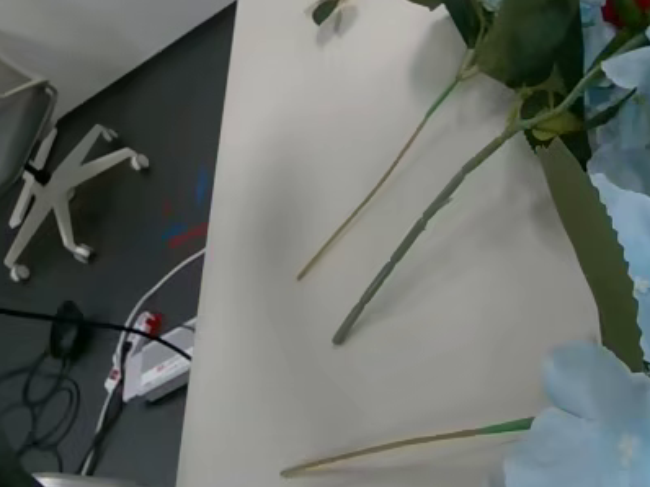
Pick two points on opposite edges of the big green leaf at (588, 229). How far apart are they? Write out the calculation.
Physical size ≈ 6.7 cm
Edge pixels: (557, 139), (638, 369)
Size in the image = sqrt((638 - 557)^2 + (369 - 139)^2) = 244 px
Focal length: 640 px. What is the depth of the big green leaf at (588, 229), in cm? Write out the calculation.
Distance from the camera = focal length * physical size / size in the image = 640 * 6.7 / 244 = 17.6 cm
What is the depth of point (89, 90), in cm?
299.4
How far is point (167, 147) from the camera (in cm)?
234.1
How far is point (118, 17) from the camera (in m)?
2.701
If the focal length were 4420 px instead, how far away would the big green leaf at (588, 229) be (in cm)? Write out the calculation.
Distance from the camera = focal length * physical size / size in the image = 4420 * 6.7 / 244 = 121.4 cm
